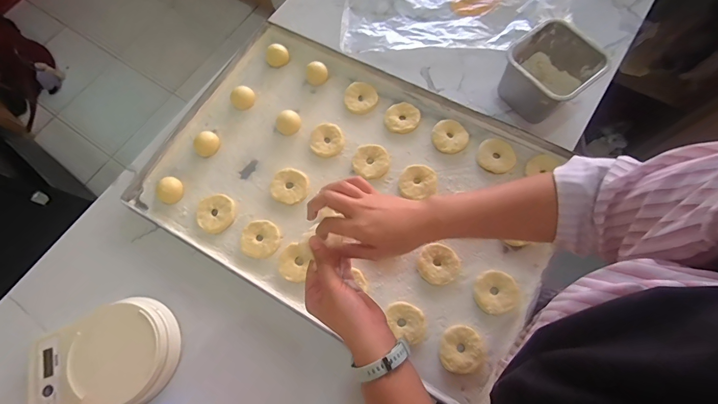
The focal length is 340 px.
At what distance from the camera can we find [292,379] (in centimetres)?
45.9

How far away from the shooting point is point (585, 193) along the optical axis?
0.346 m

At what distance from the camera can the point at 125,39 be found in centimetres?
172.1

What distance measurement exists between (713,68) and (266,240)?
3.998 ft

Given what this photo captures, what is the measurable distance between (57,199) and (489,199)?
4.816 ft

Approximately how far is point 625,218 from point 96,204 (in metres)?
0.714

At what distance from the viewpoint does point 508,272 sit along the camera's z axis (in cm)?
48.3

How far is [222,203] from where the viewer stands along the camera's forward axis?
53.1cm

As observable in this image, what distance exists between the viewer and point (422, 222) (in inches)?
14.78

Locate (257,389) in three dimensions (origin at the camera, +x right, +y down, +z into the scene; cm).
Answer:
(-13.8, 25.4, 45.7)

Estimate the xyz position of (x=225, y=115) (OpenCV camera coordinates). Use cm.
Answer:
(-23.3, -15.1, 58.9)

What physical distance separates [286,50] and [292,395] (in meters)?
0.560

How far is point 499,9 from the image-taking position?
62.8 cm

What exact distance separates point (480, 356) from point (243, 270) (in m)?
0.351

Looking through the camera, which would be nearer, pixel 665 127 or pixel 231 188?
pixel 231 188

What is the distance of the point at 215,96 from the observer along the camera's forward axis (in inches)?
23.36

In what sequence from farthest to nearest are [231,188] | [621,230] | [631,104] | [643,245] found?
[631,104] → [231,188] → [621,230] → [643,245]

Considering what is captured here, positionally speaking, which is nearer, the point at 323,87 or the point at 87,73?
the point at 323,87

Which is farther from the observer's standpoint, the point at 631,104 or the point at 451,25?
the point at 631,104

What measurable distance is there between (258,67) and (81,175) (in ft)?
4.302

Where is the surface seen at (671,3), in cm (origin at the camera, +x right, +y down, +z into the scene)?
(74.8, -47.4, 80.8)

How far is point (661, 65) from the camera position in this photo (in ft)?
3.123

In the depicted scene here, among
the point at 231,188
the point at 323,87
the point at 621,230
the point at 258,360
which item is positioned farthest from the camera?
the point at 323,87
